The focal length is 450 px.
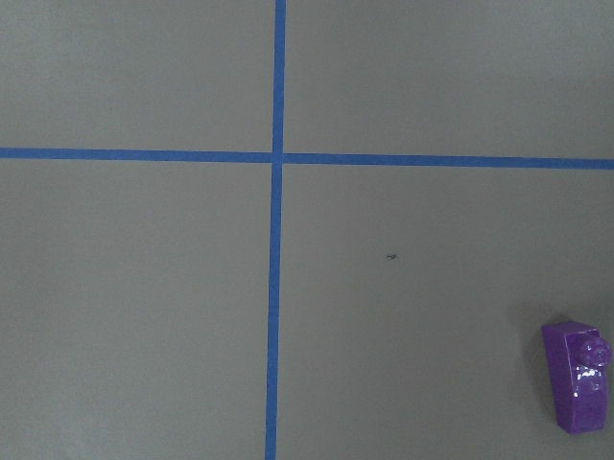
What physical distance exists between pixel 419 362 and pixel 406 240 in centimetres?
11.4

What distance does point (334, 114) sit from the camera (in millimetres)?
417

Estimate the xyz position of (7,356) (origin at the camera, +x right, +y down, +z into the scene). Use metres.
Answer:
(-0.279, 0.115, 0.412)

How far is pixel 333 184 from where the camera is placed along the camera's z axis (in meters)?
0.41

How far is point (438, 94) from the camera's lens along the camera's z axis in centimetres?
41.8

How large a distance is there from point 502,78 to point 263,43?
22.6 cm

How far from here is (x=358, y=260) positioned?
0.41 m

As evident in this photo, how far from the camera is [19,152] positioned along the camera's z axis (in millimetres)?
418

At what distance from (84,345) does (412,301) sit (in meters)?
0.30

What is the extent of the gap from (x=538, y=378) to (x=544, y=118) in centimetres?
24.1

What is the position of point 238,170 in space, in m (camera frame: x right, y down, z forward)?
(-0.064, -0.058, 0.416)

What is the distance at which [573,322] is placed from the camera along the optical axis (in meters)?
0.40

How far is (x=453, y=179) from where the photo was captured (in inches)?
16.34

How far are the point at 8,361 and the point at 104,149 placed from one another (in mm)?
216

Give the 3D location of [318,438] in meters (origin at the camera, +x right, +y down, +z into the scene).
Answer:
(0.010, 0.189, 0.409)

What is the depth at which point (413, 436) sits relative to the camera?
16.07 inches

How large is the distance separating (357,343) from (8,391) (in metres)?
0.33

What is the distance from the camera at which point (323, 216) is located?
41.5 centimetres
